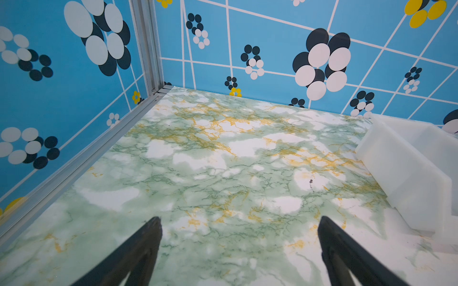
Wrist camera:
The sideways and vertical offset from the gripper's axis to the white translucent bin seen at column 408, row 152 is 23.7 centimetres to the right and 3.4 centimetres down.
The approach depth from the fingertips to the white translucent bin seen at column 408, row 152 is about 12.2 centimetres.
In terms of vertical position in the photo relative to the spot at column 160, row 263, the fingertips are further up.
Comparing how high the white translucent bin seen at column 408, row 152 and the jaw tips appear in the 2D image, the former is higher.
